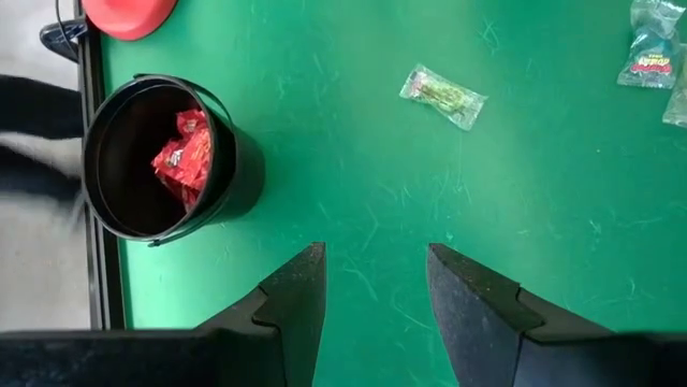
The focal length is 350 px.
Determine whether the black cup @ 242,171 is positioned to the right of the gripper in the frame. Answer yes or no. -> No
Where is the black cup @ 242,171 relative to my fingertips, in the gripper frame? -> Left 0.110 m, down 0.035 m, forward 0.223 m
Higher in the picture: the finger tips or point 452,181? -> Point 452,181
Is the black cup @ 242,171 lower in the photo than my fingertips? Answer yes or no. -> No
